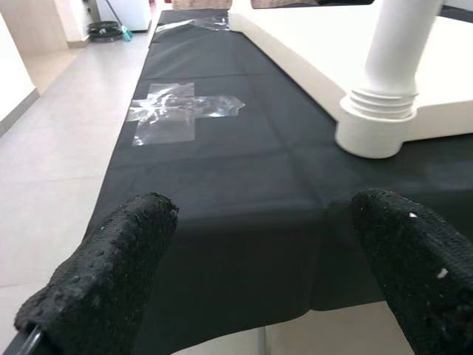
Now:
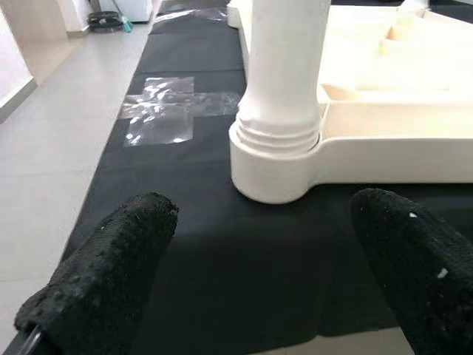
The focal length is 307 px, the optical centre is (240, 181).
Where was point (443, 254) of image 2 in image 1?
on the gripper
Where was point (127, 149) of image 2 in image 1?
[135, 147]
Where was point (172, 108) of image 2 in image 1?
[175, 111]
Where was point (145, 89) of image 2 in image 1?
[149, 94]
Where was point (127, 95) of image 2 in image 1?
[133, 100]
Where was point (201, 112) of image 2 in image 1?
[201, 113]
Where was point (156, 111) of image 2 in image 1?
[160, 113]
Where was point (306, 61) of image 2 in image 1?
moved
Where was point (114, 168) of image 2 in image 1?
[125, 165]
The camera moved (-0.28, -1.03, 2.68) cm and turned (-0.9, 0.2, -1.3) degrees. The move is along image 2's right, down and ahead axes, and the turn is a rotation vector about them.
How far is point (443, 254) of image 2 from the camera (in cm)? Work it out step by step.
In image 1: it moves with the camera, so can't triangulate
Estimated depth ≈ 6.2 cm
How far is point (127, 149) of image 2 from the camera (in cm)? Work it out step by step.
In image 1: (135, 147)
Lens distortion: small
Corrected for the turn = (135, 147) rotated by (0.9, -0.2, 1.3) degrees = (134, 140)
Parallax in y = 140 - 149 = -9 px, too small to triangulate
Estimated depth ≈ 24.9 cm
